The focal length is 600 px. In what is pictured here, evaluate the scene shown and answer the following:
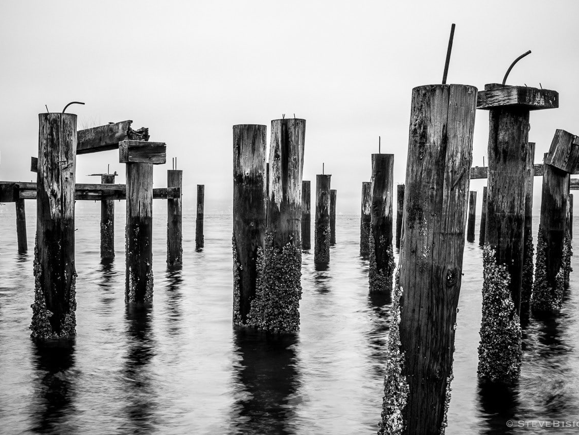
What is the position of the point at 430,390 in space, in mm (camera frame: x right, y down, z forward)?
(929, 1136, 3951)

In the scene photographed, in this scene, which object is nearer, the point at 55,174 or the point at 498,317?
the point at 498,317

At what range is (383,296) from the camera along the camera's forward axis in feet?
40.9

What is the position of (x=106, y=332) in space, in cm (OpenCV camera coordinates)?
(-288, 180, 944)

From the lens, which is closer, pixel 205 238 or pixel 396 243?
pixel 396 243

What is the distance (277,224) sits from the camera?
814 cm

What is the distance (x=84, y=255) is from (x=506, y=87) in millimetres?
19123

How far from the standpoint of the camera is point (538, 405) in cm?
624

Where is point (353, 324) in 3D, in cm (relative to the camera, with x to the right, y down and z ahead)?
(110, 182, 1026)

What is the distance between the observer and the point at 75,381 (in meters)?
7.10

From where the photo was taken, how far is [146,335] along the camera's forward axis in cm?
931

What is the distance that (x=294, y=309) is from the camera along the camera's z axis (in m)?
8.30

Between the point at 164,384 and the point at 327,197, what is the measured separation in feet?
39.5

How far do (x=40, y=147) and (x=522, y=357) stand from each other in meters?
6.69

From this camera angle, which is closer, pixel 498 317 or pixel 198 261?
pixel 498 317

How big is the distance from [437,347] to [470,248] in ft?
77.4

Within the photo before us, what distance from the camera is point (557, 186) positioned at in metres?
9.24

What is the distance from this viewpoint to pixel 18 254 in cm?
2171

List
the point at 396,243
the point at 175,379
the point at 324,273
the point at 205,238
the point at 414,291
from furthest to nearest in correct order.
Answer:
1. the point at 205,238
2. the point at 396,243
3. the point at 324,273
4. the point at 175,379
5. the point at 414,291

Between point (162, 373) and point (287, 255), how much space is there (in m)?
2.19

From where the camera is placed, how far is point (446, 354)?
394 centimetres

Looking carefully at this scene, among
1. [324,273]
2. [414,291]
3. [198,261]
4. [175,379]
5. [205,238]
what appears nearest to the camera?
[414,291]

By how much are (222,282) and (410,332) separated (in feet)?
38.9
